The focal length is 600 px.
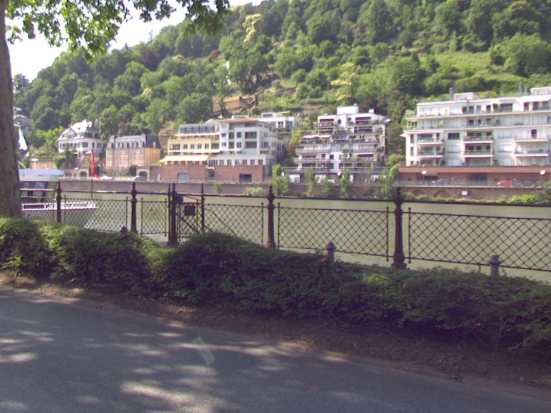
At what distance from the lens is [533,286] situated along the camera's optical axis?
30.6ft

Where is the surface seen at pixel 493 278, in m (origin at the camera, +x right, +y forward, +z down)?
(3.03, 9.65, 0.98)

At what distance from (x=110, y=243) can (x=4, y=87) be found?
5796mm

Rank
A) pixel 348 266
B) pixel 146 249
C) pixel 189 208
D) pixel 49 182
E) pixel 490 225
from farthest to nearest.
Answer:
pixel 49 182
pixel 189 208
pixel 348 266
pixel 490 225
pixel 146 249

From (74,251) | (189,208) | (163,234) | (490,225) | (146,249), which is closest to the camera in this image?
(146,249)

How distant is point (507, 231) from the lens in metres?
9.42

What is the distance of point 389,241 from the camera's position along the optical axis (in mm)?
10179

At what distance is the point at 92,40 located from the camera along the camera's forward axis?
66.7 feet

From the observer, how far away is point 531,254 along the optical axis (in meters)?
9.26

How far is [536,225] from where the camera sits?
9217 millimetres

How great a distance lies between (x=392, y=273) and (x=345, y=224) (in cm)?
111

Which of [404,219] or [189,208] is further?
[189,208]

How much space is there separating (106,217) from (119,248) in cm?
615

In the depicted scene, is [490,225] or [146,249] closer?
[146,249]

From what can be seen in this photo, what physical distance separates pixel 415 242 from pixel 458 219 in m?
0.75

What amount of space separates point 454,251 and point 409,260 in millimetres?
680

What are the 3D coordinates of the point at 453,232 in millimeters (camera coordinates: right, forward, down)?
(2551, 9738, 347)

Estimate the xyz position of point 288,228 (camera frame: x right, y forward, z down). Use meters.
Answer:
(0.19, 11.06, 0.37)

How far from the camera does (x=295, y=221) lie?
11.0 metres

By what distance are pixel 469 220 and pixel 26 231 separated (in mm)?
6490

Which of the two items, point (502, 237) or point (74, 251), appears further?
point (502, 237)

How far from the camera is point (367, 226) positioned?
1030 centimetres

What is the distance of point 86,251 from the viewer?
7.67 m
